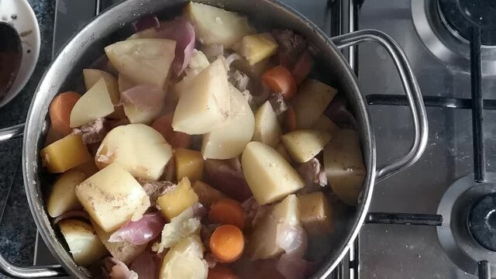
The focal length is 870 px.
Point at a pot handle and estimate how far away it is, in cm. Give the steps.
Pixel: (409, 94)
Edges: (375, 31), (415, 161)
Size in pixels = √((415 − 375)² + (161 − 31)²) = 136 px
True size ≈ 10.0 cm
Distance = focal length × true size / size in pixels = 870 × 10.0 / 136 = 64.0 cm
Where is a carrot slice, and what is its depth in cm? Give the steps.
Pixel: (62, 111)
Edges: (58, 132), (67, 91)
Size in pixels = √((67 − 58)² + (132 − 91)²) = 42 px
True size ≈ 3.2 cm
Distance = focal length × true size / size in pixels = 870 × 3.2 / 42 = 66.3 cm
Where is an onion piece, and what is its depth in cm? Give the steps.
Pixel: (181, 40)
Edges: (176, 18), (184, 70)
Size in pixels = √((184 − 176)² + (70 − 18)²) = 53 px
True size ≈ 4.0 cm
Distance = focal length × true size / size in pixels = 870 × 4.0 / 53 = 65.7 cm
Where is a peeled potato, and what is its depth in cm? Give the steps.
Pixel: (135, 150)
Edges: (100, 144), (170, 156)
Size in pixels = √((170 − 100)² + (156 − 144)²) = 71 px
True size ≈ 5.3 cm
Distance = focal length × true size / size in pixels = 870 × 5.3 / 71 = 64.9 cm
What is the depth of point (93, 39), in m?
0.674
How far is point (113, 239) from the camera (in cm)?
63.0
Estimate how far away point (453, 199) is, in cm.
68.6
